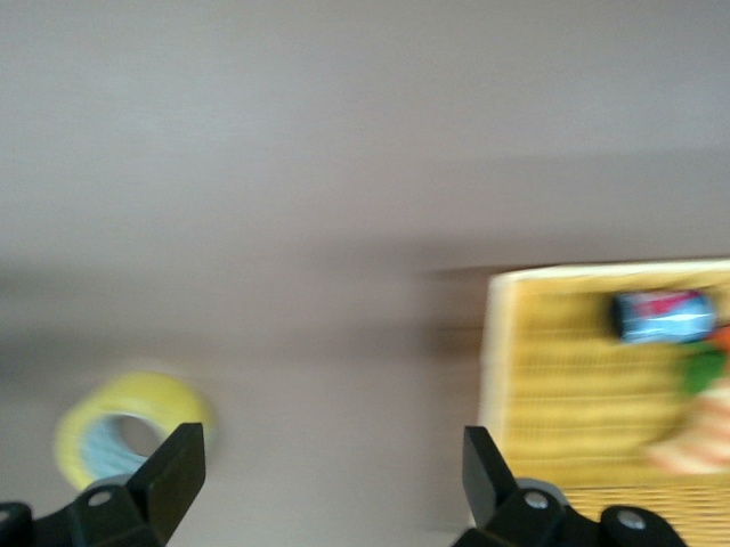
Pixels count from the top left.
Find how much the tape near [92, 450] is above or below the end effector axis, per the wrist camera. (in centimeters) Roughly is fine. Answer: down by 12 centimeters
In 3D, how far are the fingertips from the small can (centimeters)? Roughly is fine. Answer: 33 centimeters
would 12 centimeters of forward travel leave the gripper short of the basket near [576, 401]
(Y/N) Answer: Y
How far is the tape beyond where the jaws currently end, along the gripper axis (centimeters)? Roughly is fine. Answer: 22 centimeters
Tell me the sideways distance I'd have to cover to line up with the tape. (in centimeters) Roughly is fine. Answer: left by 23 centimeters
